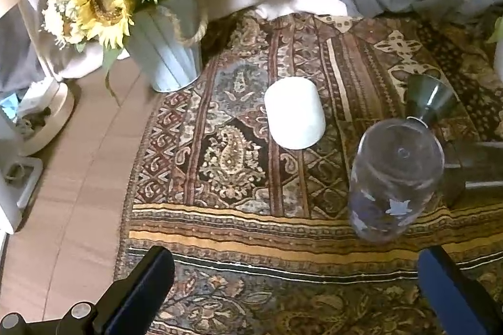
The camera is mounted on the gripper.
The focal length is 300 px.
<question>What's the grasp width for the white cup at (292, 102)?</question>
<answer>Roughly 6.3 centimeters</answer>
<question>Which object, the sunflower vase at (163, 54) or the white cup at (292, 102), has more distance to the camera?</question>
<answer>The sunflower vase</answer>
